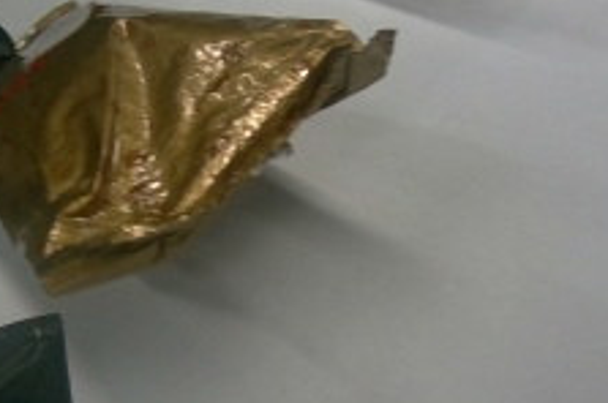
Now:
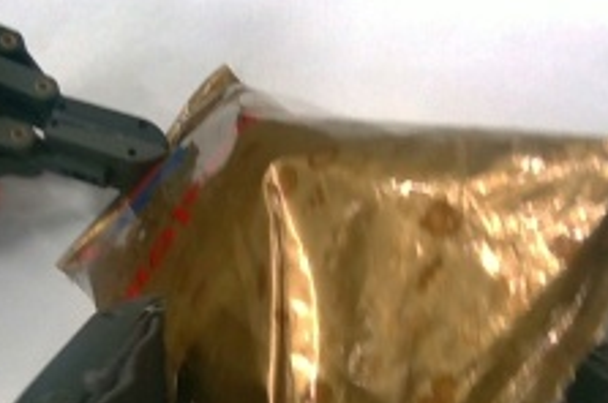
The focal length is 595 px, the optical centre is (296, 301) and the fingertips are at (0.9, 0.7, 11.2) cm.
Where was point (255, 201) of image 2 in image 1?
[101, 42]
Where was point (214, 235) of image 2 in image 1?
[65, 65]
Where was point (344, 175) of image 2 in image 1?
[170, 29]
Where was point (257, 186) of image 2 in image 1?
[104, 33]
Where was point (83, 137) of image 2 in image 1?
out of view
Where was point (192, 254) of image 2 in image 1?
[41, 83]
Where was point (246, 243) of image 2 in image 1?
[92, 67]
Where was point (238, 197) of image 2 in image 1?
[87, 41]
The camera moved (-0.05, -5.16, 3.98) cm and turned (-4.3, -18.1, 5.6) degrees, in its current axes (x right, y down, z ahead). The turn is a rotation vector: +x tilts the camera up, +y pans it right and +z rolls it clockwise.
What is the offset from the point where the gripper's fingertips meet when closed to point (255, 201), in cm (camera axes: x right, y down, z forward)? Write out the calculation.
In image 1: (101, 42)
Lens distortion: small
Corrected for the turn = (101, 42) rotated by (4.3, 18.1, -5.6) degrees = (267, 15)
Disparity in y = 15 − 201 = -186 px
Pixels from centre = 15 − 301 = -286 px
Depth = (focal length × move down − pixels from centre × move ahead) ÷ disparity = (595 × (-5.16) − (-286) × 3.98) ÷ (-186) = (-3070.2 − (-1138.28)) ÷ (-186) = -1931.92 ÷ (-186) = 10.4 cm
Right of the camera = (x − centre x) × depth ÷ focal length = (255 − 296) × 10.4 ÷ 595 = -0.7 cm
Down from the camera = (y − centre y) × depth ÷ focal length = (201 − 301) × 10.4 ÷ 595 = -1.7 cm
Offset = (right, down, depth) − fingertips = (-0.7, -1.7, 10.4) − (0.9, 0.7, 11.2) = (-1.6, -2.4, -0.8) cm
Between the fingers? no
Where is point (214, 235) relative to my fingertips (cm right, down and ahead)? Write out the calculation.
In image 1: (65, 65)
Lens distortion: small
Corrected for the turn = (65, 65) rotated by (4.3, 18.1, -5.6) degrees = (237, 45)
Disparity in y = 45 − 235 = -190 px
Pixels from centre = 45 − 301 = -256 px
Depth = (focal length × move down − pixels from centre × move ahead) ÷ disparity = (595 × (-5.16) − (-256) × 3.98) ÷ (-190) = (-3070.2 − (-1018.88)) ÷ (-190) = -2051.32 ÷ (-190) = 10.8 cm
Right of the camera = (x − centre x) × depth ÷ focal length = (214 − 296) × 10.8 ÷ 595 = -1.5 cm
Down from the camera = (y − centre y) × depth ÷ focal length = (235 − 301) × 10.8 ÷ 595 = -1.2 cm
Offset = (right, down, depth) − fingertips = (-1.5, -1.2, 10.8) − (0.9, 0.7, 11.2) = (-2.4, -1.9, -0.4) cm
Between the fingers? no
